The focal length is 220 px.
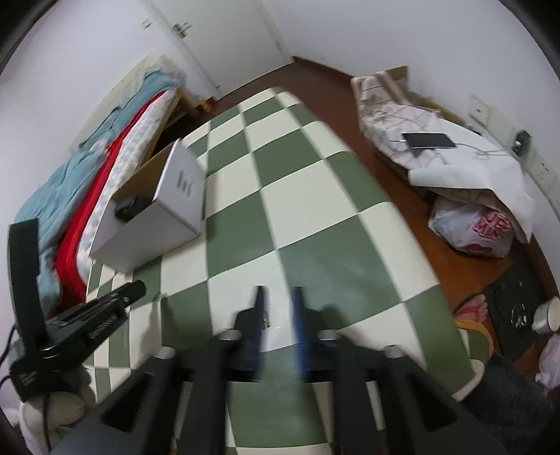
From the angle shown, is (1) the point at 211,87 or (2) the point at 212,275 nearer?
(2) the point at 212,275

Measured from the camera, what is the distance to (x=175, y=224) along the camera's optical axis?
211 millimetres

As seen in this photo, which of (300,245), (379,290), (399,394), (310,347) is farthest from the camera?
(300,245)

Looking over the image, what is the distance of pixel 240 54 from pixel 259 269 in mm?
2323

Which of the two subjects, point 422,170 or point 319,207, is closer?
point 319,207

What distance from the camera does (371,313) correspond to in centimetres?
13.0

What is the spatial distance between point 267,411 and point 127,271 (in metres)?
0.275

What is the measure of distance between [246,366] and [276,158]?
22.9cm

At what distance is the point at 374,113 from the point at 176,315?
71.6cm

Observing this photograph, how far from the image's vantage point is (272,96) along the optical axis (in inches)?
14.03

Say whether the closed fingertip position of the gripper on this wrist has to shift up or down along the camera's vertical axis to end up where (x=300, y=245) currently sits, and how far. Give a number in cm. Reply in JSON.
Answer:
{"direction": "up", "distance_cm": 3.0}

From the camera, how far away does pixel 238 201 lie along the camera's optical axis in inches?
9.28

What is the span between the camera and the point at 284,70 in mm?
1673

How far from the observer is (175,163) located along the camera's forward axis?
22.1cm

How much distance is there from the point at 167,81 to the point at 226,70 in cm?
63.9

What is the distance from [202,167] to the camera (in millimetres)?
285

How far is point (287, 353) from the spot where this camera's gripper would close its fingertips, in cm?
4.7

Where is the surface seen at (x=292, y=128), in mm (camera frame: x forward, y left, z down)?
(267, -19, -149)

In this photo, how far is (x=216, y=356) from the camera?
62mm

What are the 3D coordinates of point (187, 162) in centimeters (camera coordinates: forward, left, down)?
(24.8, 11.8, -9.7)

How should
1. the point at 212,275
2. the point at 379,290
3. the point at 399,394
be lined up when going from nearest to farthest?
the point at 399,394
the point at 379,290
the point at 212,275

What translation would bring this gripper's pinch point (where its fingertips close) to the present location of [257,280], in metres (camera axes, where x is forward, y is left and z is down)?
(0.049, 0.019, -0.001)

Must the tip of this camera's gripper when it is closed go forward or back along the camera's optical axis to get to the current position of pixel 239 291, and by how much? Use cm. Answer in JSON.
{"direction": "forward", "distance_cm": 5.1}

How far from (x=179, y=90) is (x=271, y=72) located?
97.4 centimetres

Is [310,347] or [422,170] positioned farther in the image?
[422,170]

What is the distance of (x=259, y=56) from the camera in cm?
160.5

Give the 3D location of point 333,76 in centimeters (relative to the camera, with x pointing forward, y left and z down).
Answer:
(122.9, -40.2, -118.9)
